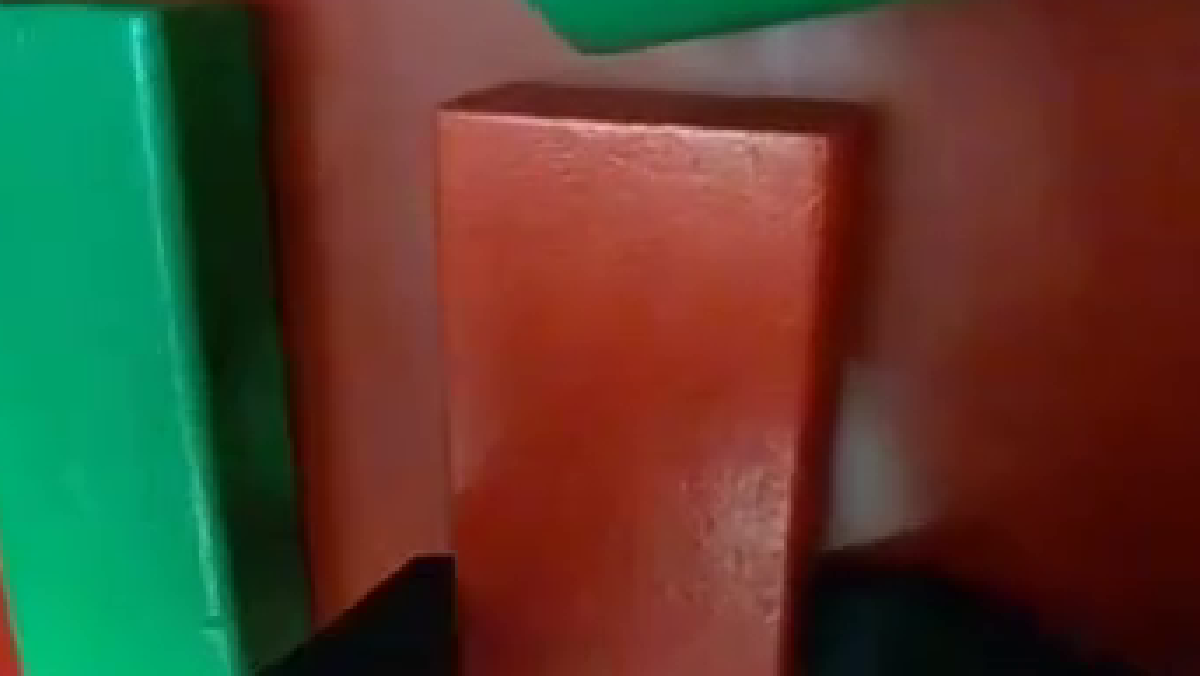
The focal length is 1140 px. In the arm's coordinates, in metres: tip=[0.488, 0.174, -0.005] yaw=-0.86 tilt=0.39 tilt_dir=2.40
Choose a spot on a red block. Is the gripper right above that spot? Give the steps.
Red block: at (645, 425)
Going straight down, the gripper lands at: (696, 615)
Error right in the image ~ -0.002 m
Error up in the image ~ 0.024 m
Image right, in the arm's axes = (cos(yaw), sin(yaw)) = (cos(-0.86), sin(-0.86)) = (0.652, -0.758)
Image up, in the arm's axes = (-sin(yaw), cos(yaw)) = (0.758, 0.652)
Move = error right * image right + error up * image up = -0.002 * (0.652, -0.758) + 0.024 * (0.758, 0.652) = (0.017, 0.017) m
Target = tip + move = (0.488, 0.174) + (0.017, 0.017) = (0.505, 0.191) m
Length of the move = sqrt(0.017**2 + 0.017**2) = 0.024 m
Lined up (within 0.02 m)? 0.024 >= 0.02, so no
